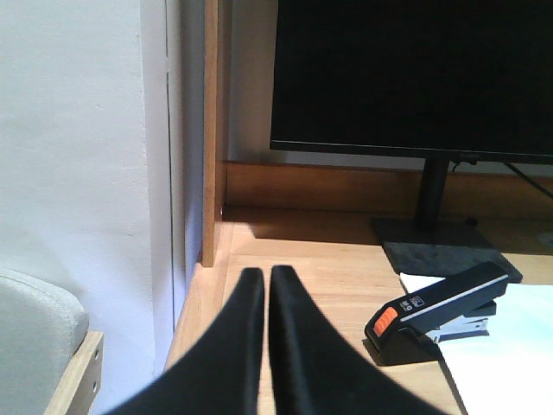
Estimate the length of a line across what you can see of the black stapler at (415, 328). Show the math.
Real size ≈ 14.7 cm
Edge pixels: (368, 349), (504, 292)
Apparent size = √((504 - 368)² + (349 - 292)²) = 147 px
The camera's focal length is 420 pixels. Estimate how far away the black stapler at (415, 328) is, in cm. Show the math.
Depth = focal length × real size / apparent size = 420 × 14.7 / 147 = 42.0 cm
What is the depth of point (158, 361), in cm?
64.3
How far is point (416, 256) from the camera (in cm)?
62.2
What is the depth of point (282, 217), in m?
0.746
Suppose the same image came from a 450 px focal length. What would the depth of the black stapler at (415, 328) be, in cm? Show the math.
Depth = focal length × real size / apparent size = 450 × 14.7 / 147 = 45.0 cm
